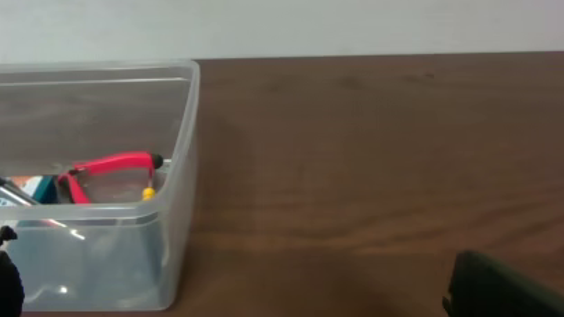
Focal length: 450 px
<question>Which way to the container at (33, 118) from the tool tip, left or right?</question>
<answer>Left.</answer>
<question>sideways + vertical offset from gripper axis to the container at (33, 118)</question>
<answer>Left by 182 millimetres and down by 94 millimetres.</answer>
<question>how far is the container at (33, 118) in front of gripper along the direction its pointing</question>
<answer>301 millimetres.</answer>
